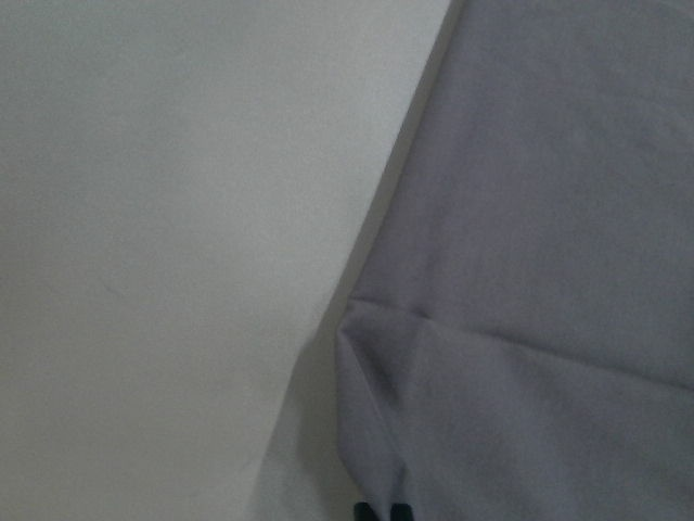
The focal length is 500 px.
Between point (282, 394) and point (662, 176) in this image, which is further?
point (662, 176)

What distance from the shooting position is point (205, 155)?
0.193m

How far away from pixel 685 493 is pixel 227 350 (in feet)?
0.614

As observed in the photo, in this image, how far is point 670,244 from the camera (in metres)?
0.216

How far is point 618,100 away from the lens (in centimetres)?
22.2

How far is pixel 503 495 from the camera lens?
184mm

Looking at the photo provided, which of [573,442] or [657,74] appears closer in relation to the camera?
[573,442]

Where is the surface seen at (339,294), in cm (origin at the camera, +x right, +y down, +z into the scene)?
(-0.3, 1.2, 19.4)

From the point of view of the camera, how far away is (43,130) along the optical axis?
7.30 inches

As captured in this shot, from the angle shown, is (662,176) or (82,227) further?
(662,176)

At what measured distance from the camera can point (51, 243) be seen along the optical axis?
181 millimetres

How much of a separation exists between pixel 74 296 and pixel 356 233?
0.105 meters

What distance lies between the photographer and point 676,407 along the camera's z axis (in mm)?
202

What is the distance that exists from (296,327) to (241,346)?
21 millimetres

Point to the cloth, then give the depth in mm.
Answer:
(542, 271), 206 mm

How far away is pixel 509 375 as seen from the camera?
193mm

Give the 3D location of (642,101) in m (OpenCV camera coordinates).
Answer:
(0.131, -0.072, 0.223)

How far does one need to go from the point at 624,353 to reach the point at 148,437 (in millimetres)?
186
